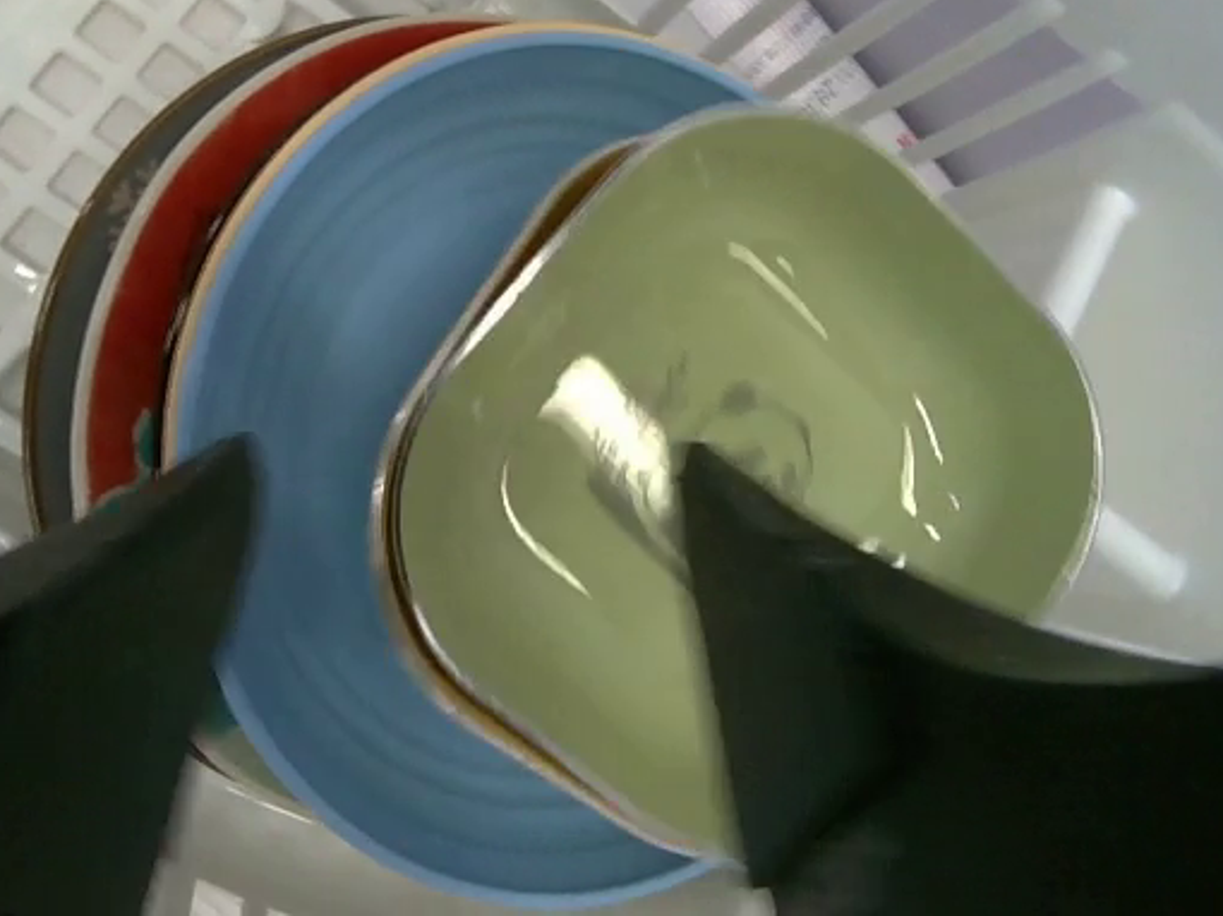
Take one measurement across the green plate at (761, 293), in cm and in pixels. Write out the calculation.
Physical size ~ 13.4 cm
Edge pixels: (494, 705), (978, 250)
Size in the image = sqrt((978 - 494)**2 + (705 - 250)**2) = 664 px
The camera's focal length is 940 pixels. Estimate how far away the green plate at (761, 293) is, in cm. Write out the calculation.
Depth = focal length * physical size / size in the image = 940 * 13.4 / 664 = 19.0 cm
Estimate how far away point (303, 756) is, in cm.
18.4
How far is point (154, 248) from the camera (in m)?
0.20
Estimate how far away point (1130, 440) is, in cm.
26.0
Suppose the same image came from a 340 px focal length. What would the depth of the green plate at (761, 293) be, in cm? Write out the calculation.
Depth = focal length * physical size / size in the image = 340 * 13.4 / 664 = 6.9 cm
